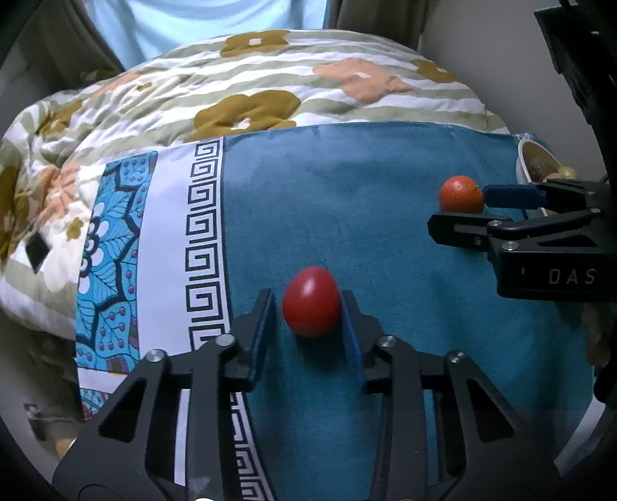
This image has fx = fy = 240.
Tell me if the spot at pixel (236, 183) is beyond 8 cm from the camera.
yes

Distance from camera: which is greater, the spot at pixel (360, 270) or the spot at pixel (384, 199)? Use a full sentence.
Ranking the spot at pixel (360, 270) and the spot at pixel (384, 199) by depth, the farther comes out as the spot at pixel (384, 199).

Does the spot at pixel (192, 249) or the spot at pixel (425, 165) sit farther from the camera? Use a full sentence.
In terms of distance to the camera, between the spot at pixel (192, 249) and the spot at pixel (425, 165) the larger belongs to the spot at pixel (425, 165).

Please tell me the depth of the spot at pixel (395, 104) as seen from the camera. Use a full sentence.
From the lens, the spot at pixel (395, 104) is about 54.3 cm away.

